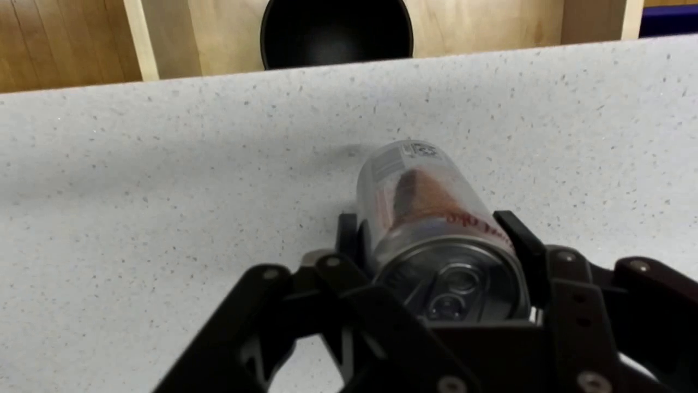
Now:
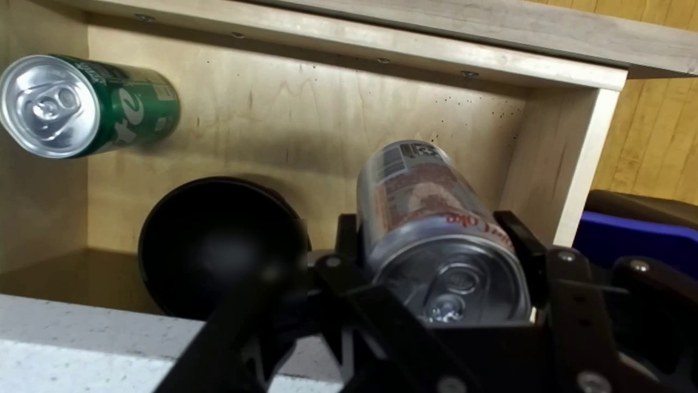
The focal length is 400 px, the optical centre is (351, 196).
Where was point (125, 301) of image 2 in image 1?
hidden
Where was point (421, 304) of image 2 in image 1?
moved
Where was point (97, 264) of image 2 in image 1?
hidden
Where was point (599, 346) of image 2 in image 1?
on the gripper
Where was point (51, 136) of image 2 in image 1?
out of view
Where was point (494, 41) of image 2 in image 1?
out of view
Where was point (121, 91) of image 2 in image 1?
out of view
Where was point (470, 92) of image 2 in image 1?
out of view
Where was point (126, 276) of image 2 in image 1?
hidden
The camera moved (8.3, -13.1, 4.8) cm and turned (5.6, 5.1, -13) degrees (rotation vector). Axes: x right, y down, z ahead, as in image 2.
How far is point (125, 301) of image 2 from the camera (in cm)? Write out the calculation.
In image 1: hidden, so can't triangulate
Depth ≈ 30.1 cm
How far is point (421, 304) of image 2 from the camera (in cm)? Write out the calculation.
In image 1: it moved, so can't triangulate
Depth ≈ 13.5 cm
